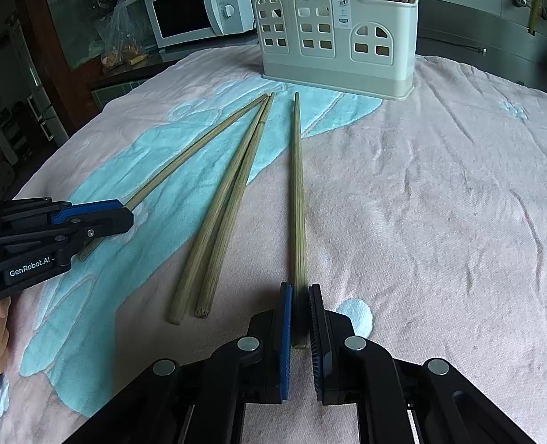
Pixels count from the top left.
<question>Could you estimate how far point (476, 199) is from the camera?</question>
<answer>Around 14.1 cm</answer>
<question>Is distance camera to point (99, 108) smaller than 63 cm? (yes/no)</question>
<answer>No</answer>
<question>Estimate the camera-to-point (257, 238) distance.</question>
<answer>Around 15.6 cm</answer>
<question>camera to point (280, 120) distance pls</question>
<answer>Around 23.8 cm</answer>
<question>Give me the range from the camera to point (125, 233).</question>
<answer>Around 18.2 cm</answer>
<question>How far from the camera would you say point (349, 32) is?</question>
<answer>Around 21.3 cm</answer>
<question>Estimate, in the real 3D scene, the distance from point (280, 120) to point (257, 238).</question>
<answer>Around 13.3 cm</answer>
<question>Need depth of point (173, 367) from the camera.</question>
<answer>Around 6.4 cm</answer>
